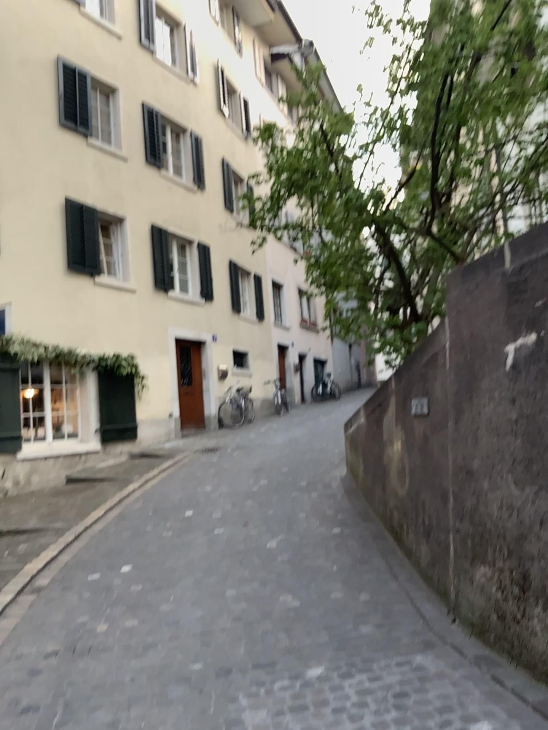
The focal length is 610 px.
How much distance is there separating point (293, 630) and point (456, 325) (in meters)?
2.11

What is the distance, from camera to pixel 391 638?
349 centimetres

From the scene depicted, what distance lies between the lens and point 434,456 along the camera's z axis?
160 inches

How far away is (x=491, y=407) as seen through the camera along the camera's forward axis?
3.35 meters

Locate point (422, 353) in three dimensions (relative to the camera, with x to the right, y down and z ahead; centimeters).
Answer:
(108, -7, 451)

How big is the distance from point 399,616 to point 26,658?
2295 millimetres

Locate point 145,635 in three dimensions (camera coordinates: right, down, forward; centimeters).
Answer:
(-81, 172, 386)

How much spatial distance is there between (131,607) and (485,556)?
2497 millimetres

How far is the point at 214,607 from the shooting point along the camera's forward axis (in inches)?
166

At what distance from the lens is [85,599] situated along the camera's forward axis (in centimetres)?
465

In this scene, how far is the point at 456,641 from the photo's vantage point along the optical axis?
3.38m

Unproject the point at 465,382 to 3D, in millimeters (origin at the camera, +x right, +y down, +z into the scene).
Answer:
(1128, 114, 3635)

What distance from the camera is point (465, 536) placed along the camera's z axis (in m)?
3.54

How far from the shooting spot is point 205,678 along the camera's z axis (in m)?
3.22

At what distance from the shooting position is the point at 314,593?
4301 millimetres
